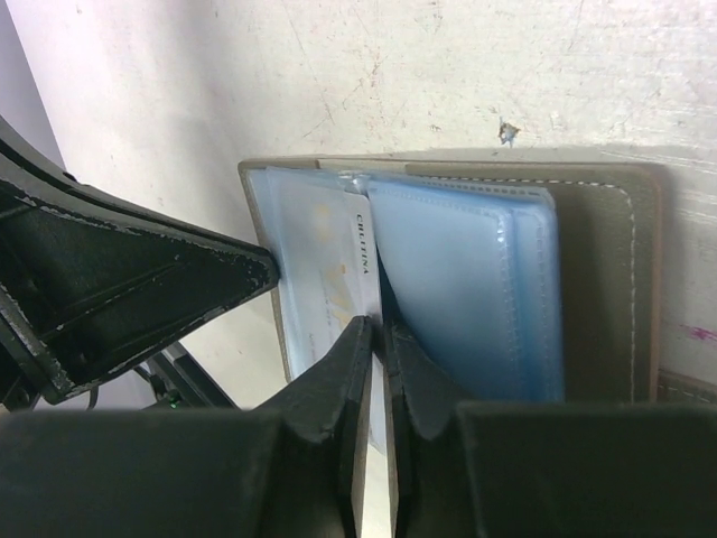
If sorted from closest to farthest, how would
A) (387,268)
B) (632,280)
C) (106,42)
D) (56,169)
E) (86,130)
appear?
(632,280), (387,268), (56,169), (106,42), (86,130)

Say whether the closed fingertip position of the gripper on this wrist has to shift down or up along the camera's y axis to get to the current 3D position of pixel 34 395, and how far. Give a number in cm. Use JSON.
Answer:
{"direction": "down", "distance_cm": 2.4}

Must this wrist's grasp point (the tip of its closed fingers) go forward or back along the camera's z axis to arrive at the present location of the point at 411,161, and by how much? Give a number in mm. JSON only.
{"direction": "back", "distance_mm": 24}

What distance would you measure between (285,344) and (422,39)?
153 millimetres

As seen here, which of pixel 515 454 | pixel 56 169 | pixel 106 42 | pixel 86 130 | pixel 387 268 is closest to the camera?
pixel 515 454

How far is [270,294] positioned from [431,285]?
12.7 centimetres

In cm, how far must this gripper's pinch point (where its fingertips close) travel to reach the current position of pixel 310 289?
3.8

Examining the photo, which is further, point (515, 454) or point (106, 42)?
point (106, 42)

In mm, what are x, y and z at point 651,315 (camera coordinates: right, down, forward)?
(55, 9, 87)

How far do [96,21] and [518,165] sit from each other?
28.0 centimetres

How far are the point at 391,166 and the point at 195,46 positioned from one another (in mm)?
116

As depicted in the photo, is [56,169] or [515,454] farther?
[56,169]

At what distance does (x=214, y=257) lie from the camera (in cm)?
18.1

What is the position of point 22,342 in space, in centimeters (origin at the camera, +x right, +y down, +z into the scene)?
(-10.7, 2.3, 16.0)

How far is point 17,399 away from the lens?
159mm

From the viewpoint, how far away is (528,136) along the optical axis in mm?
97

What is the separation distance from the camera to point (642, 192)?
0.081 m

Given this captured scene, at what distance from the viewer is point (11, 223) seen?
15.7cm

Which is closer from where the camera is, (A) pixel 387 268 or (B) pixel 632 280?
(B) pixel 632 280

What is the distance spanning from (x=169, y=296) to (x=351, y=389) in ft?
0.365

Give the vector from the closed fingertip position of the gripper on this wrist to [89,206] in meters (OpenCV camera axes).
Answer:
(-0.096, -0.039, 0.017)

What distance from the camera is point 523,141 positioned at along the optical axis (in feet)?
0.321

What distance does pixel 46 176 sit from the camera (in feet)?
0.563

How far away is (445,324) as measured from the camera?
11.7 cm

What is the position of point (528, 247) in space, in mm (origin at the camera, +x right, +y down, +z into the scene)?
(32, -4, 89)

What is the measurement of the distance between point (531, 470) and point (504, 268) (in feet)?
0.216

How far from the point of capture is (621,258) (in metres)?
0.088
